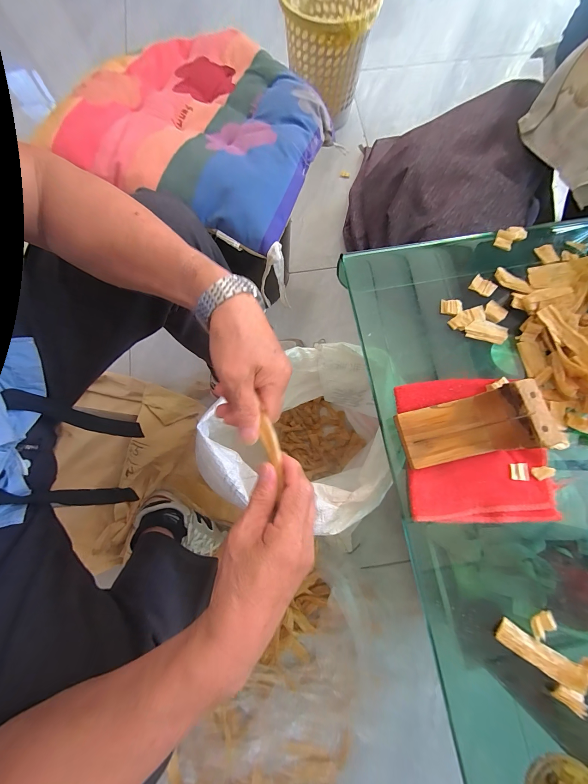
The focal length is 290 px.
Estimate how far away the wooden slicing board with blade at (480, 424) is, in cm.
28.4
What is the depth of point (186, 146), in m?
0.430
